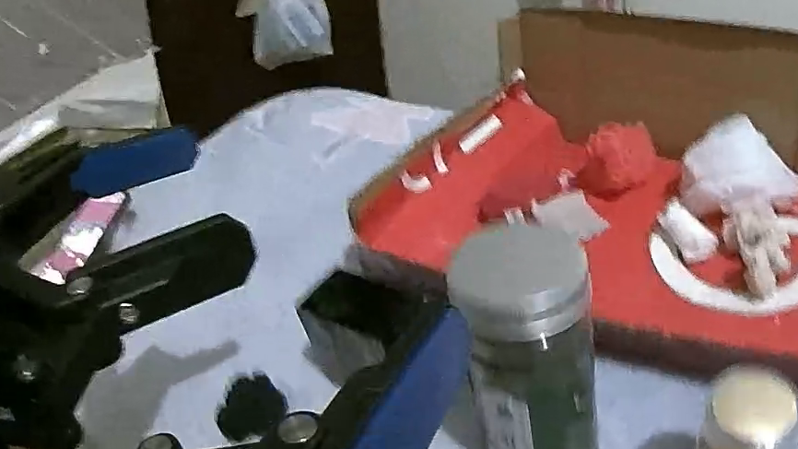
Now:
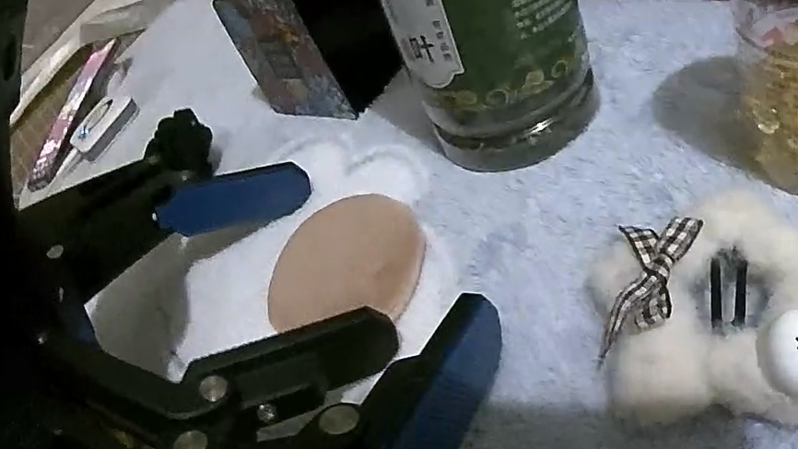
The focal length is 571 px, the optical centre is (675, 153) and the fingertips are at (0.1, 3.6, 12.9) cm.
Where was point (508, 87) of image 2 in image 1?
out of view
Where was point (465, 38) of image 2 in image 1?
[539, 446]
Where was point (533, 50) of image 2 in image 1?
out of view
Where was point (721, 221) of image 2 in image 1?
out of view
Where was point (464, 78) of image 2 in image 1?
out of view
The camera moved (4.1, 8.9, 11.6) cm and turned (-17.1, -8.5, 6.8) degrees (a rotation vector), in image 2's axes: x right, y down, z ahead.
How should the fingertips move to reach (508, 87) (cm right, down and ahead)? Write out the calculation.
Match in image 1: out of view, so can't triangulate
Depth: about 15.0 cm
Right of the camera = (x - centre x) * depth / focal length = (508 - 675) * 15.0 / 571 = -4.4 cm
Down from the camera = (y - centre y) * depth / focal length = (87 - 153) * 15.0 / 571 = -1.7 cm
Offset = (right, down, depth) - fingertips = (-4.4, -1.7, 15.0) - (0.1, 3.6, 12.9) = (-4.5, -5.3, 2.1) cm
Between the fingers? no
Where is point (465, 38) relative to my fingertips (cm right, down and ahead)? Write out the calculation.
Match in image 1: (539, 446)
Lens distortion: too large to triangulate
Depth: about 13.8 cm
Right of the camera: about -5.4 cm
Down from the camera: about -3.0 cm
Offset = (right, down, depth) - fingertips = (-5.4, -3.0, 13.8) - (0.1, 3.6, 12.9) = (-5.5, -6.6, 0.9) cm
Between the fingers? no
